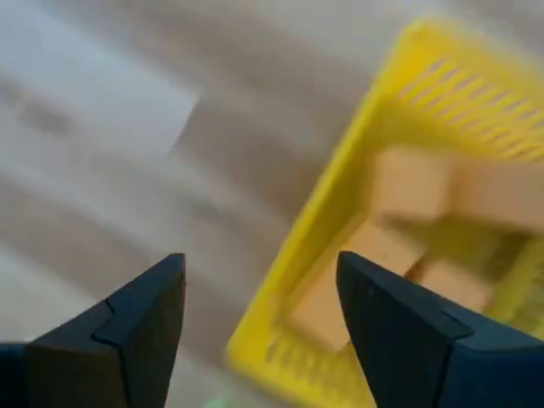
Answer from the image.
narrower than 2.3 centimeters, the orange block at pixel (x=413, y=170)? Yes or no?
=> No.
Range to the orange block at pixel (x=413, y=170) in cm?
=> About 16.6 centimeters.
